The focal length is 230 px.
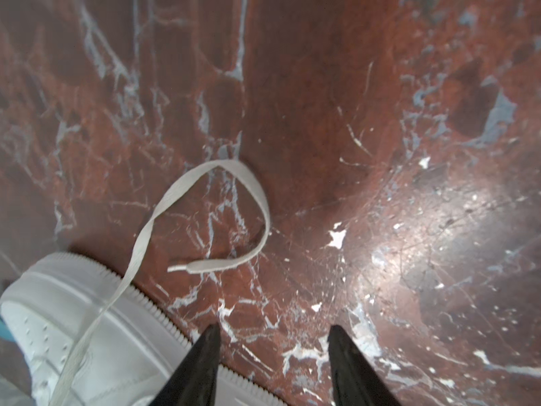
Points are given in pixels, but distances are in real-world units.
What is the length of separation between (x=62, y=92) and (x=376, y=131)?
0.598ft

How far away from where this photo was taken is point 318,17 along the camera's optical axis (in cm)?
8.9

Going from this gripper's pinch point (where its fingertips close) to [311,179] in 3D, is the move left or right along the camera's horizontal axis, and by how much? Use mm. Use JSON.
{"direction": "right", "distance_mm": 21}

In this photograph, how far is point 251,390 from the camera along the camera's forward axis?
19.5 cm

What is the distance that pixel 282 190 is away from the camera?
0.400 feet

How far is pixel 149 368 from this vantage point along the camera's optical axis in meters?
0.17

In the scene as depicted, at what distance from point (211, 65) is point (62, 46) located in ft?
0.30

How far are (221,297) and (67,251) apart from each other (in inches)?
6.18

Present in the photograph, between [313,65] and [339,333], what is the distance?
10.0cm

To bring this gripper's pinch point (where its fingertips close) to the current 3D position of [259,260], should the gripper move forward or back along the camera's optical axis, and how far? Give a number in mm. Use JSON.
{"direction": "forward", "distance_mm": 51}

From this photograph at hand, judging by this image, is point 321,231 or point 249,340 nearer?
point 321,231

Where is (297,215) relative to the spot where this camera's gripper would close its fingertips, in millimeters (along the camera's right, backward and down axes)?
(15, -31, -45)

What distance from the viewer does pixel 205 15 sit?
0.10 m

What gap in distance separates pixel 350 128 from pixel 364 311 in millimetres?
100

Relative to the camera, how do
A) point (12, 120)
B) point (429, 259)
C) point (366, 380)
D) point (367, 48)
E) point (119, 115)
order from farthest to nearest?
1. point (12, 120)
2. point (119, 115)
3. point (429, 259)
4. point (367, 48)
5. point (366, 380)

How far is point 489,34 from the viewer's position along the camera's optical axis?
3.03 inches

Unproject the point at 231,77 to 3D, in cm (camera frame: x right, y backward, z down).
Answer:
(-1.8, -10.8, -5.5)

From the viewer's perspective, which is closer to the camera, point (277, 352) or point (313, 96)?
point (313, 96)

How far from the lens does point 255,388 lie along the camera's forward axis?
0.20 meters

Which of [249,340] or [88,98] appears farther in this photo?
[249,340]

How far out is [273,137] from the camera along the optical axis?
0.11 meters

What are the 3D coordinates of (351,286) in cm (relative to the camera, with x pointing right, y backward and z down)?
(4.7, -13.2, 4.5)

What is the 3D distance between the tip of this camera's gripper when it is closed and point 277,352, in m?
0.10

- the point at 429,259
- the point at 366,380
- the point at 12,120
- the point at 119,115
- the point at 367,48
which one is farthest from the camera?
the point at 12,120

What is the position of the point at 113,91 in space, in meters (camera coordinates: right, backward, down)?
(-0.088, -0.130, -0.059)

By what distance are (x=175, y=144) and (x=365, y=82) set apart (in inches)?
3.98

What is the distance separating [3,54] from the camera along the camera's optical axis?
0.472 ft
